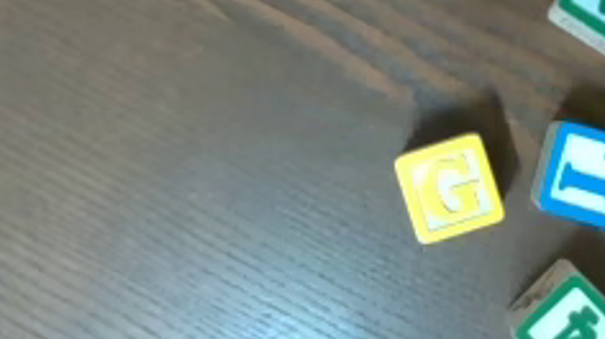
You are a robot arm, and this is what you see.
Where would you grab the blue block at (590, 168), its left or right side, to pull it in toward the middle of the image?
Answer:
Left.
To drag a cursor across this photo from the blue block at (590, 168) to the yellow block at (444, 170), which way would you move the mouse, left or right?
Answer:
Left.
